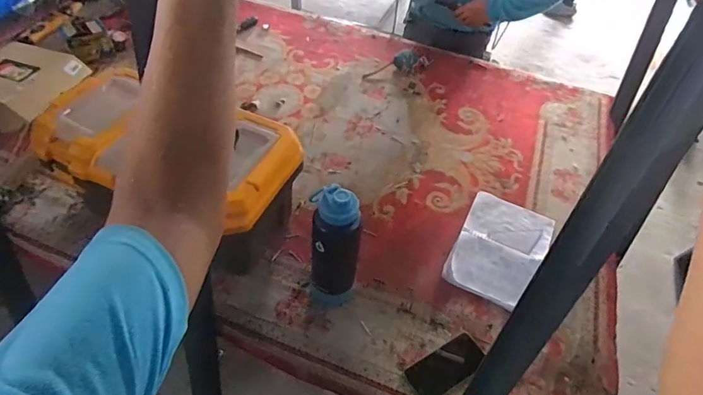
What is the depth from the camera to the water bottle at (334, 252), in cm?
85.1
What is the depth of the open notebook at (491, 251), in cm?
104.1
